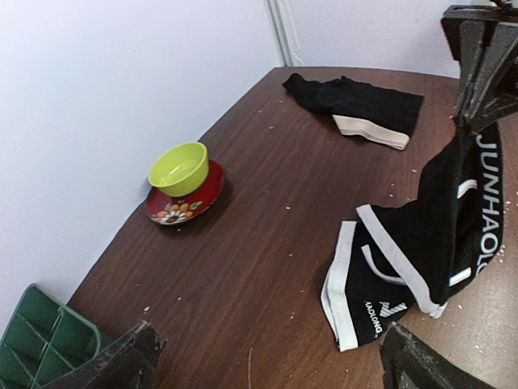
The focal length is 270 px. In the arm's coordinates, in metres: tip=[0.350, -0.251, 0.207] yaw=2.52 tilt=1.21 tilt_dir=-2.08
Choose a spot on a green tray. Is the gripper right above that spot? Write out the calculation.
Green tray: pixel (47, 340)
Going straight down, the gripper lands at: (322, 385)
Offset right in the picture ≈ -0.361 m
Offset up in the picture ≈ 0.015 m
Picture right, in the arm's axes = (cos(yaw), sin(yaw)) = (cos(2.52), sin(2.52)) = (-0.813, 0.582)
Picture up, in the arm's axes = (-sin(yaw), cos(yaw)) = (-0.582, -0.813)
Move = offset right * picture right + offset up * picture up = -0.361 * (-0.813, 0.582) + 0.015 * (-0.582, -0.813) = (0.285, -0.222) m
Target = tip + move = (0.350, -0.251) + (0.285, -0.222) = (0.635, -0.473) m
Length of the move = sqrt(0.285^2 + (-0.222)^2) = 0.361 m
Lined up (within 0.02 m)? 0.361 >= 0.02, so no
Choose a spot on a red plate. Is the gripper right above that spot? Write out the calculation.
Red plate: pixel (170, 211)
Going straight down, the gripper lands at: (322, 385)
Offset right in the picture ≈ -0.226 m
Offset up in the picture ≈ 0.275 m
Picture right, in the arm's axes = (cos(yaw), sin(yaw)) = (cos(2.52), sin(2.52)) = (-0.813, 0.582)
Picture up, in the arm's axes = (-sin(yaw), cos(yaw)) = (-0.582, -0.813)
Move = offset right * picture right + offset up * picture up = -0.226 * (-0.813, 0.582) + 0.275 * (-0.582, -0.813) = (0.024, -0.355) m
Target = tip + move = (0.350, -0.251) + (0.024, -0.355) = (0.374, -0.606) m
Length of the move = sqrt(0.024^2 + (-0.355)^2) = 0.356 m
Lined up (within 0.02 m)? 0.356 >= 0.02, so no
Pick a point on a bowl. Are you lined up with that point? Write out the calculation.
Bowl: pixel (175, 184)
Going straight down, the gripper lands at: (322, 385)
Offset right in the picture ≈ -0.189 m
Offset up in the picture ≈ 0.279 m
Picture right, in the arm's axes = (cos(yaw), sin(yaw)) = (cos(2.52), sin(2.52)) = (-0.813, 0.582)
Picture up, in the arm's axes = (-sin(yaw), cos(yaw)) = (-0.582, -0.813)
Move = offset right * picture right + offset up * picture up = -0.189 * (-0.813, 0.582) + 0.279 * (-0.582, -0.813) = (-0.009, -0.337) m
Target = tip + move = (0.350, -0.251) + (-0.009, -0.337) = (0.341, -0.588) m
Length of the move = sqrt((-0.009)^2 + (-0.337)^2) = 0.337 m
Lined up (within 0.02 m)? 0.337 >= 0.02, so no
